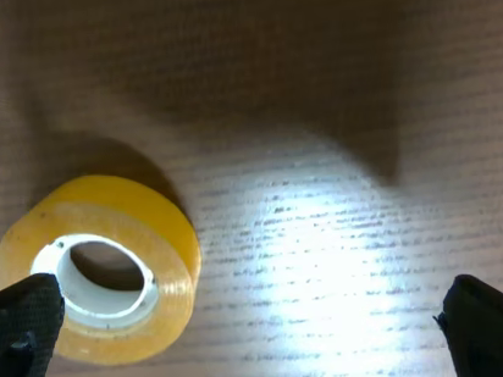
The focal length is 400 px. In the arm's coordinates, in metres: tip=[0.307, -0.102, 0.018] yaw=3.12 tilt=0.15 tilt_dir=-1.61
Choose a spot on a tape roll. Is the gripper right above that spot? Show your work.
Tape roll: pixel (104, 217)
Where the gripper would land: (243, 234)
Gap right in the picture ~ -0.036 m
Gap up in the picture ~ 0.015 m
Picture right, in the arm's axes = (cos(yaw), sin(yaw)) = (cos(3.12), sin(3.12)) = (-1.000, 0.022)
Picture up, in the arm's axes = (-sin(yaw), cos(yaw)) = (-0.022, -1.000)
Move = gap right * picture right + gap up * picture up = -0.036 * (-1.000, 0.022) + 0.015 * (-0.022, -1.000) = (0.036, -0.016) m
Target = tip + move = (0.307, -0.102) + (0.036, -0.016) = (0.343, -0.118) m
Length of the move = sqrt(0.036**2 + (-0.016)**2) = 0.039 m
Lined up (within 0.02 m)? 0.039 >= 0.02, so no
